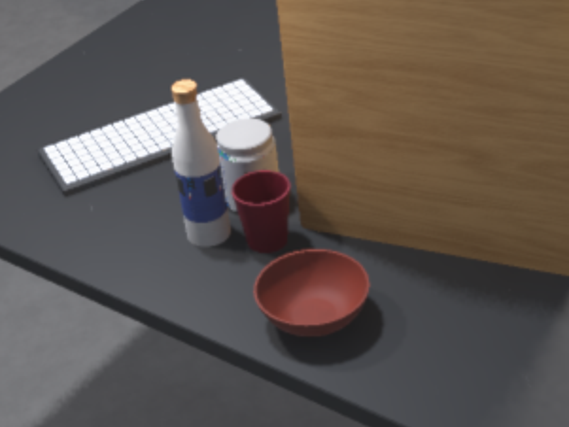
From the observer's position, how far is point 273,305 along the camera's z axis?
53.47 inches

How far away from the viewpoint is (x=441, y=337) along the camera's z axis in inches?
51.55

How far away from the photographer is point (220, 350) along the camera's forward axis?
134.2cm

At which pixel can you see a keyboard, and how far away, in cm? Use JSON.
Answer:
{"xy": [146, 138], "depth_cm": 168.6}

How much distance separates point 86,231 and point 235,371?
0.943 meters

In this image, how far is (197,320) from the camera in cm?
137.2

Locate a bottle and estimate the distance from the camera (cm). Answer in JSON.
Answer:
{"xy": [199, 170], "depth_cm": 141.5}

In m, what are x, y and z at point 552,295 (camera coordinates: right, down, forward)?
(0.324, 0.100, 1.349)

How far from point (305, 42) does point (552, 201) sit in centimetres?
34.7

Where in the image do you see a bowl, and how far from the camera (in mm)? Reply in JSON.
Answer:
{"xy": [310, 291], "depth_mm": 1386}

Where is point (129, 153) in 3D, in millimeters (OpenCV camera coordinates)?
(-233, -89, 1660)

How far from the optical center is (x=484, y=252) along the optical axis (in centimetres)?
140.4

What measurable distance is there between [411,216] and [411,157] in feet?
0.297

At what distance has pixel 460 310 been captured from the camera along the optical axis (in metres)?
1.343

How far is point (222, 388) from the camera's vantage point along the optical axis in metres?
2.374

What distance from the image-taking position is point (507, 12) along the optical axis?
1197mm
